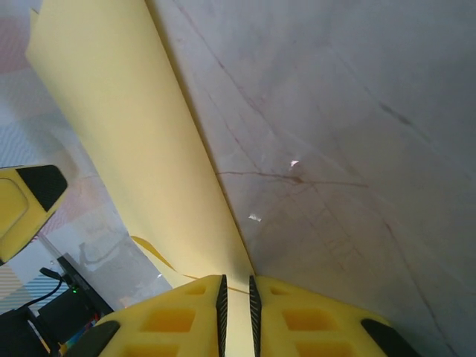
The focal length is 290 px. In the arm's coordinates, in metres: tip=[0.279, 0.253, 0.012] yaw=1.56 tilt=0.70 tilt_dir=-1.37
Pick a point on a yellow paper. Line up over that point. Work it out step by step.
Yellow paper: at (97, 53)
Spot straight below the gripper: (246, 281)
Offset right in the image ≈ -0.058 m
Offset up in the image ≈ 0.063 m
Image right, in the arm's axes = (cos(yaw), sin(yaw)) = (cos(1.56), sin(1.56)) = (0.011, 1.000)
Image up, in the arm's axes = (-sin(yaw), cos(yaw)) = (-1.000, 0.011)
Move = offset right * image right + offset up * image up = -0.058 * (0.011, 1.000) + 0.063 * (-1.000, 0.011) = (-0.064, -0.057) m
Goal = tip + move = (0.279, 0.253) + (-0.064, -0.057) = (0.215, 0.196) m
Distance to move = sqrt((-0.064)^2 + (-0.057)^2) = 0.086 m
Lined up before the move (within 0.02 m)? 0.086 >= 0.02, so no
